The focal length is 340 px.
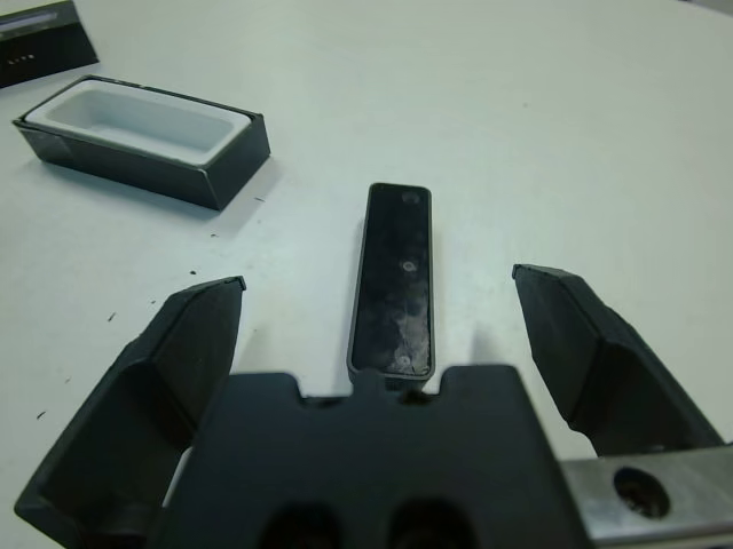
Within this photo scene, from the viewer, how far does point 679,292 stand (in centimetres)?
14.6

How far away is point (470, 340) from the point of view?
0.128m

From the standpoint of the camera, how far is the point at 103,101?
0.561ft

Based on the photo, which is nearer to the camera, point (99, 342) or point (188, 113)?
point (99, 342)

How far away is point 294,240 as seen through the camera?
14.9cm

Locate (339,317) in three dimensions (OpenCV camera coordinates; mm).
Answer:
(-15, 9, 129)

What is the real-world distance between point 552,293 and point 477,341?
4.0 cm

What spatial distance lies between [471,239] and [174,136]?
158 millimetres

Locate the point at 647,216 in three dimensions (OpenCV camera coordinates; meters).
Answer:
(0.137, -0.039, 0.172)

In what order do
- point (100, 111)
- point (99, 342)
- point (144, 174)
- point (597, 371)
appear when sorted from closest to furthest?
point (597, 371)
point (99, 342)
point (144, 174)
point (100, 111)

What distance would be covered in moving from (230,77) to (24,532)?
0.250 meters

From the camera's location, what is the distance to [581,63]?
269 mm

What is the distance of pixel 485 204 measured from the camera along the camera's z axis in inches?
6.68

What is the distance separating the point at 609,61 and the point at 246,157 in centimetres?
30.7

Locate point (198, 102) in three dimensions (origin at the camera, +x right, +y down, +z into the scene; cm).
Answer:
(-8.8, -9.3, 16.5)

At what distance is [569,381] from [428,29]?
12.49 inches

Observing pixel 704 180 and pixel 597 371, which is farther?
pixel 704 180

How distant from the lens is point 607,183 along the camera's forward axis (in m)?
0.185

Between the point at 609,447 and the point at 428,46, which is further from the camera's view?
the point at 428,46

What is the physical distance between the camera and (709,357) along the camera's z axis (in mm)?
129

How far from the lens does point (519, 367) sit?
12.3 cm

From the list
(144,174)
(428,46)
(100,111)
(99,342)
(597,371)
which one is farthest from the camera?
(428,46)

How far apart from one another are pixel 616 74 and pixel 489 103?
12.8cm
